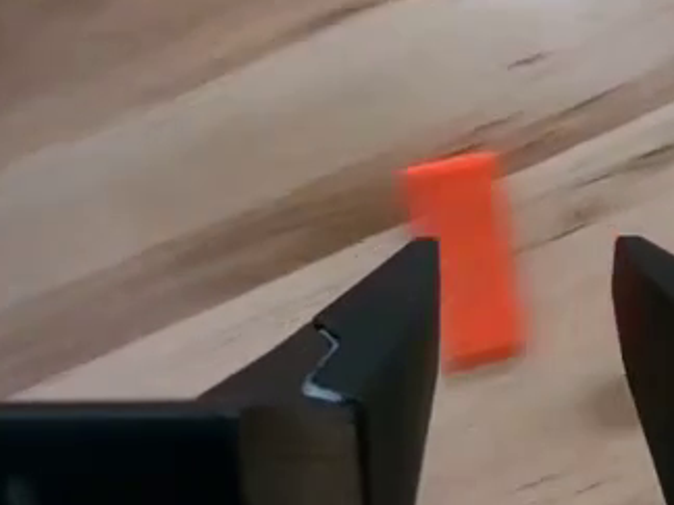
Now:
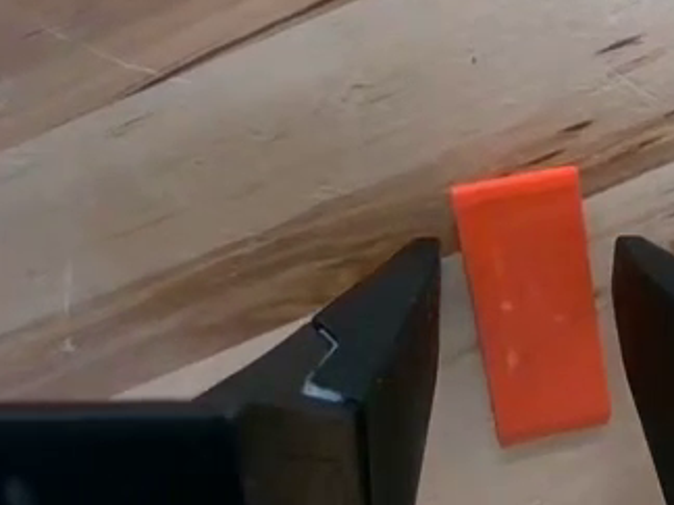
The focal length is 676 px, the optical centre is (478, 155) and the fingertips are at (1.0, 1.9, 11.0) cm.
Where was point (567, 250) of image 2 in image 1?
[493, 217]
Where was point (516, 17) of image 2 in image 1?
[448, 42]
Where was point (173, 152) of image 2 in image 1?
[191, 146]
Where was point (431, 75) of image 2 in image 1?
[386, 86]
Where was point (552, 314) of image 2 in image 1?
[479, 268]
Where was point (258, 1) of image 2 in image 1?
[250, 33]
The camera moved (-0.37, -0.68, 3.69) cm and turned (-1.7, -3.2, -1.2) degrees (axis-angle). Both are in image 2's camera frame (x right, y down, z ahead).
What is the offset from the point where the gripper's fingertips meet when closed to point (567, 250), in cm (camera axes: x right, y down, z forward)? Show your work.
In image 1: (493, 217)
Lens distortion: small
With the camera's turn undone = (493, 217) rotated by (1.7, 3.2, 1.2) degrees = (530, 198)
Shift in y = 198 - 250 = -52 px
Pixels from centre = 198 - 155 = 43 px
Depth = (focal length × move down - pixels from centre × move ahead) / shift = (676 × (-0.68) - 43 × 3.69) / (-52) = (-459.68 - 158.67) / (-52) = -618.35 / (-52) = 11.9 cm
Right of the camera = (x - centre x) × depth / focal length = (567 - 478) × 11.9 / 676 = 1.6 cm
Down from the camera = (y - centre y) × depth / focal length = (250 - 155) × 11.9 / 676 = 1.7 cm
Offset = (right, down, depth) - fingertips = (1.6, 1.7, 11.9) - (1.0, 1.9, 11.0) = (0.6, -0.2, 0.9) cm
Would the fingertips close on that exact spot? maybe
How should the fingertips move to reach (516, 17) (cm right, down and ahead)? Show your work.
In image 1: (448, 42)
Lens distortion: small
With the camera's turn undone = (448, 42) rotated by (1.7, 3.2, 1.2) degrees = (488, 21)
Shift in x = 488 - 516 = -28 px
Pixels from centre = 488 - 478 = 10 px
Depth = (focal length × move right - pixels from centre × move ahead) / shift = (676 × (-0.37) - 10 × 3.69) / (-28) = (-250.12 - 36.9) / (-28) = -287.02 / (-28) = 10.3 cm
Right of the camera = (x - centre x) × depth / focal length = (516 - 478) × 10.3 / 676 = 0.6 cm
Down from the camera = (y - centre y) × depth / focal length = (17 - 155) × 10.3 / 676 = -2.1 cm
Offset = (right, down, depth) - fingertips = (0.6, -2.1, 10.3) - (1.0, 1.9, 11.0) = (-0.4, -4.0, -0.7) cm
Would the fingertips close on that exact spot? no
